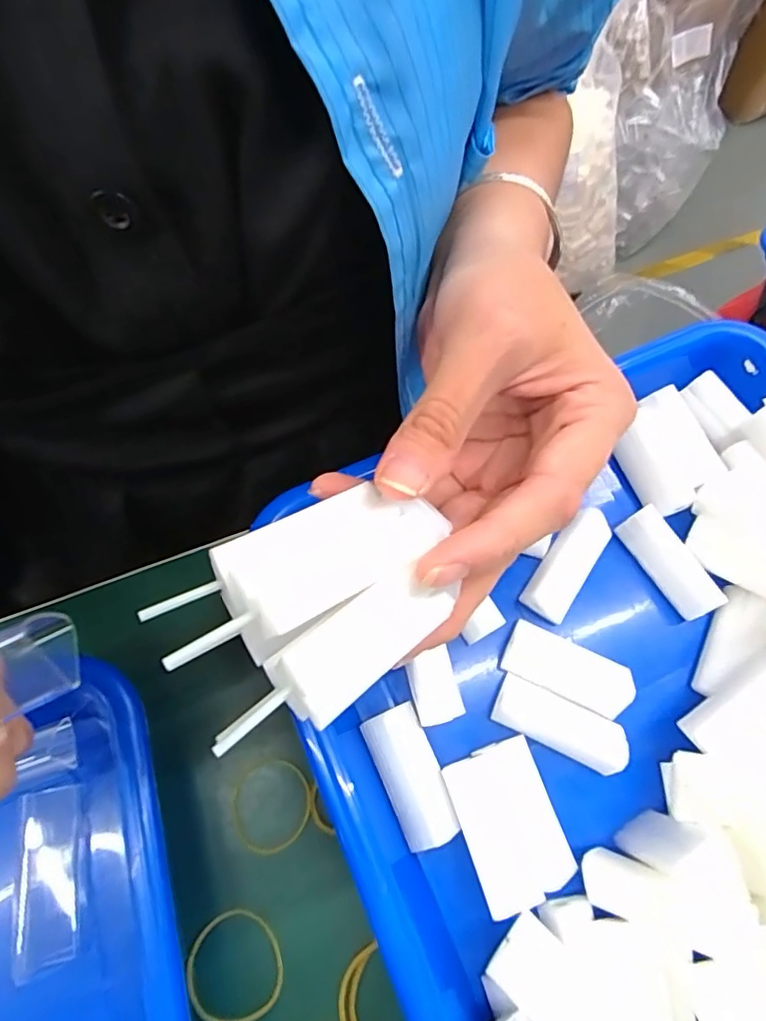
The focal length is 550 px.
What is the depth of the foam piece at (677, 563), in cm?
21.6
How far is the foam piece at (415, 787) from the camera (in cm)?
19.3
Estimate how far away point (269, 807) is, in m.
0.203
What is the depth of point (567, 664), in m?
0.204
